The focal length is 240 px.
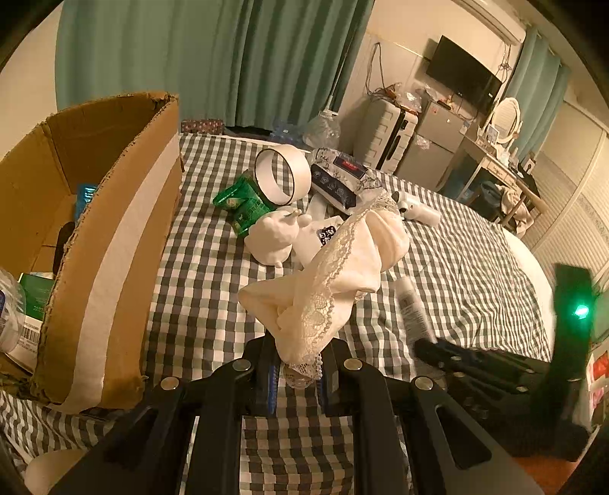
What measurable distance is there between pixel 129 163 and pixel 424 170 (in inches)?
73.96

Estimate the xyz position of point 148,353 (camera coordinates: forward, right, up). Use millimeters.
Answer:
(161, -140, -94)

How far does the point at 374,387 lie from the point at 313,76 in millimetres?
2017

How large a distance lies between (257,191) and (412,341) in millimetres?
247

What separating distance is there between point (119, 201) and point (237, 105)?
78.76 inches

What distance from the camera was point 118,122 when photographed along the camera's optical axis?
0.176 metres

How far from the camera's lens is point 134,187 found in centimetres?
12.0

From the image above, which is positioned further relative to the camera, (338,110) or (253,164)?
(338,110)

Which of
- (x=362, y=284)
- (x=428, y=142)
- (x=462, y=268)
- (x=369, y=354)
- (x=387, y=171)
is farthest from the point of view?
(x=387, y=171)

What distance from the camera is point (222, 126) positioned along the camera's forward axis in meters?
1.467

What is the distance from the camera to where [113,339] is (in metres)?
0.092

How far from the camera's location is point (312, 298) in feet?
0.251

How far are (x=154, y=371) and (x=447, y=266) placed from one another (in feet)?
1.346

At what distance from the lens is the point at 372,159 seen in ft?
5.158

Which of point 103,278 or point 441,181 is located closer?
point 103,278

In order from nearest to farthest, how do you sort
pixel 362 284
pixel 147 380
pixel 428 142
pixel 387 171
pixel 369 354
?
pixel 362 284 < pixel 147 380 < pixel 369 354 < pixel 428 142 < pixel 387 171

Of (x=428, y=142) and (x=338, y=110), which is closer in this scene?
(x=428, y=142)

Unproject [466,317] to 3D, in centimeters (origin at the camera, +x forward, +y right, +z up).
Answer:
(26.6, 23.4, -9.6)

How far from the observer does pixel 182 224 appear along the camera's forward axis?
0.837 feet

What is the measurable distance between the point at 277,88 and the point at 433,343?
201.0 cm

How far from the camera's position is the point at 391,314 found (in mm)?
253

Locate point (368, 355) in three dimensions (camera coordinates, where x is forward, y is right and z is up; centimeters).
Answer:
(21.3, 6.6, -10.8)

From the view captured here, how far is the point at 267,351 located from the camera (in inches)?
3.22
